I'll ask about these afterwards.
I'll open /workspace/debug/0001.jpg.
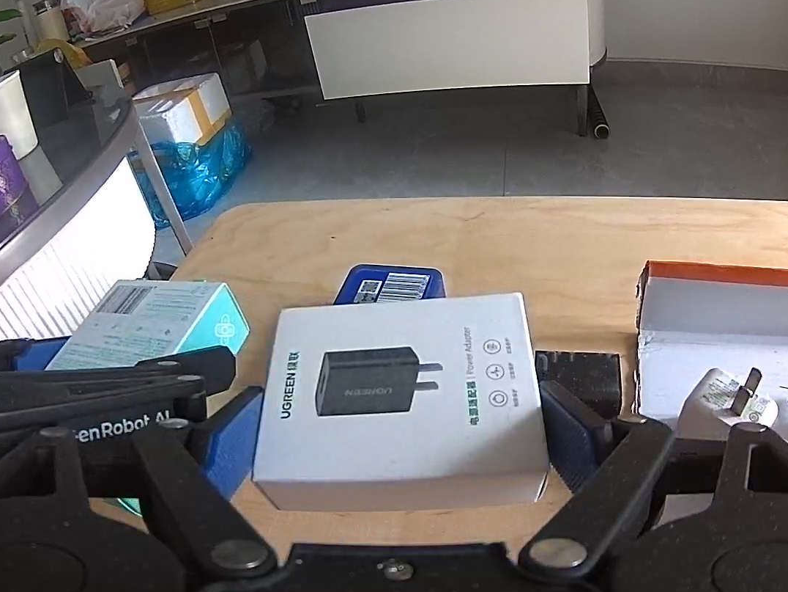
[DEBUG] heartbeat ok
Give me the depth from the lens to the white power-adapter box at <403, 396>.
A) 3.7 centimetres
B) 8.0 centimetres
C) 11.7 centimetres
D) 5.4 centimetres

C) 11.7 centimetres

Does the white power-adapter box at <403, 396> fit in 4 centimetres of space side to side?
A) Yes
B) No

B) No

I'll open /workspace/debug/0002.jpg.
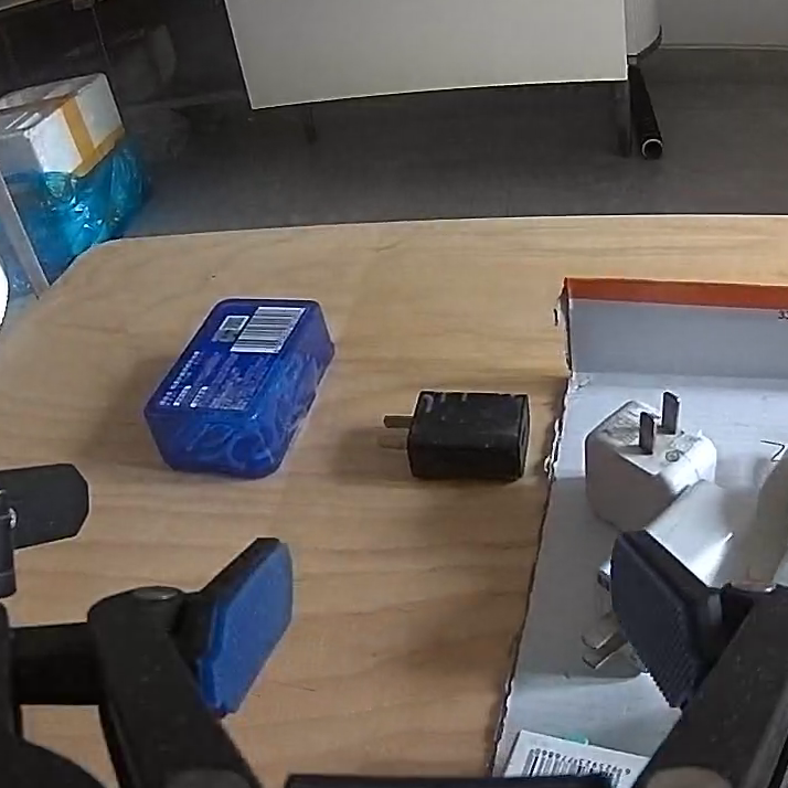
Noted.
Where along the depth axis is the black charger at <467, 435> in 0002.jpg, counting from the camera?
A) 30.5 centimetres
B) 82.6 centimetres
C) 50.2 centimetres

A) 30.5 centimetres

